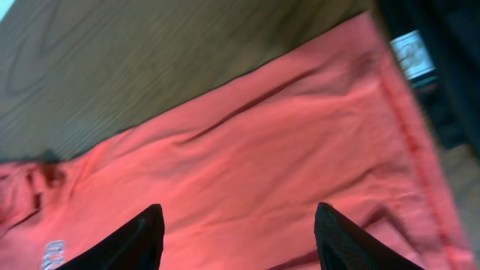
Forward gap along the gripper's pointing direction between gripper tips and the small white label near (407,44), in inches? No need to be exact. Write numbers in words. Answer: Six inches
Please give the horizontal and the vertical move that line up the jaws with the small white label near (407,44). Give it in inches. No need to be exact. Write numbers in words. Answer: Six inches right / two inches up
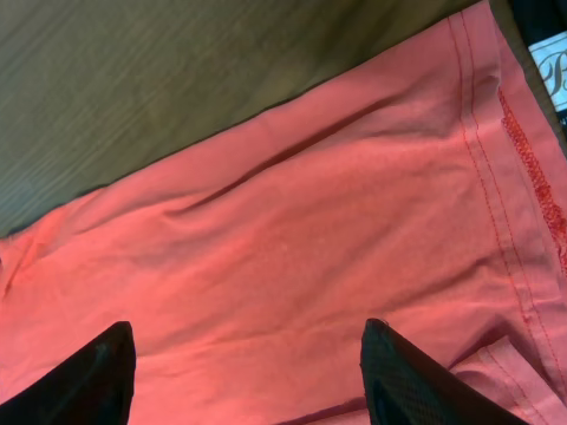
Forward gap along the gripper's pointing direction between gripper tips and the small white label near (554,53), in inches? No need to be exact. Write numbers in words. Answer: Five inches
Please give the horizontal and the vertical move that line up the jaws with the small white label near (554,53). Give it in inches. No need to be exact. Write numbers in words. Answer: Six inches right / three inches up
